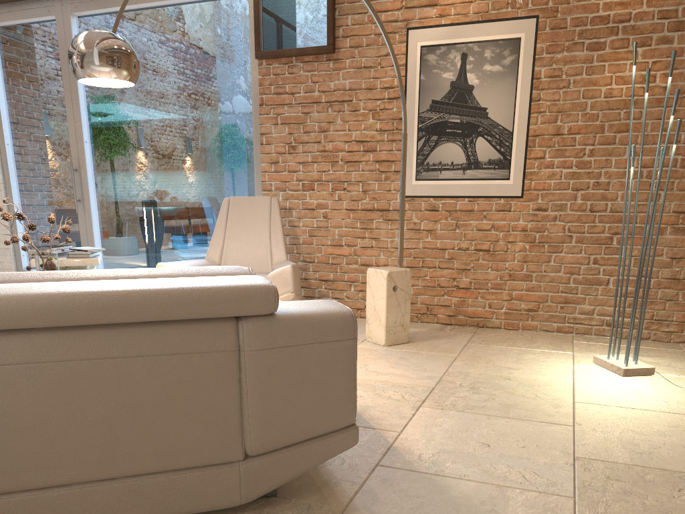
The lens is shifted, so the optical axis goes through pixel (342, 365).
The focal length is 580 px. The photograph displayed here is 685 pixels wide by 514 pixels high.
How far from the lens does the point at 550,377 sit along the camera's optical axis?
3.32m

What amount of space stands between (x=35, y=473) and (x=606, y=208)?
3.93 m

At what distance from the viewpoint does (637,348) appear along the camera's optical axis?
338 centimetres

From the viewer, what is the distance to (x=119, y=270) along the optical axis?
5.86ft

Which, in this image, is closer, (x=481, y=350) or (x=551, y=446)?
(x=551, y=446)

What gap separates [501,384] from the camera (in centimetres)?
319

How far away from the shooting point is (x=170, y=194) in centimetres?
541

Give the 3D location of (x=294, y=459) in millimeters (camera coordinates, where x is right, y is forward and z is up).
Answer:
(-149, 1823, -293)

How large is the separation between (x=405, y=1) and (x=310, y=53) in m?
0.79

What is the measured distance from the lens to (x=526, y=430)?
8.38 ft

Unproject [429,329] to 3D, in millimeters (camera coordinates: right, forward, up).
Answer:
(679, 4539, 281)

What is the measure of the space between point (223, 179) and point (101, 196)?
1.39 meters

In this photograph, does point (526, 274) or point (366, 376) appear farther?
point (526, 274)

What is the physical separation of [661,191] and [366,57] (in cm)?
233

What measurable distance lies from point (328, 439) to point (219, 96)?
4.18m

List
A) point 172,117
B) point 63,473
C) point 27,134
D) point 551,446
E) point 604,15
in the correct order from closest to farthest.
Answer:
point 63,473, point 551,446, point 604,15, point 172,117, point 27,134

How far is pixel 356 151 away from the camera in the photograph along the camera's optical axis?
15.1 feet

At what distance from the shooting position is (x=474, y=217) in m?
4.42

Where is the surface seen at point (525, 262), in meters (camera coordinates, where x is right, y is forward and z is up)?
(1.37, 4.37, 0.77)

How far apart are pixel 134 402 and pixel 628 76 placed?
12.7 feet

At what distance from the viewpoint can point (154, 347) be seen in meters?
1.59

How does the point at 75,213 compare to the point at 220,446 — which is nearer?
the point at 220,446

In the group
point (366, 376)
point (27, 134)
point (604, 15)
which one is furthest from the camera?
point (27, 134)
